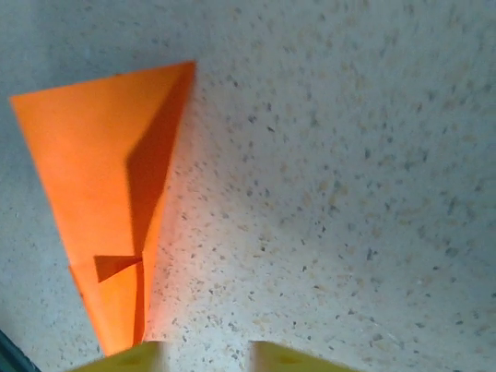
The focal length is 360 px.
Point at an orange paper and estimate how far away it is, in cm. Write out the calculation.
Pixel: (101, 136)
Edges: (102, 79), (147, 309)
Size in pixels = sqrt((147 - 102)^2 + (309 - 79)^2) = 234 px
Physical size: about 13.5 cm
Distance = focal length * physical size / size in pixels = 360 * 13.5 / 234 = 20.8 cm
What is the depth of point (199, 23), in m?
0.19
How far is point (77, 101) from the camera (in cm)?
18.0
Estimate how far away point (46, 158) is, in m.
0.18
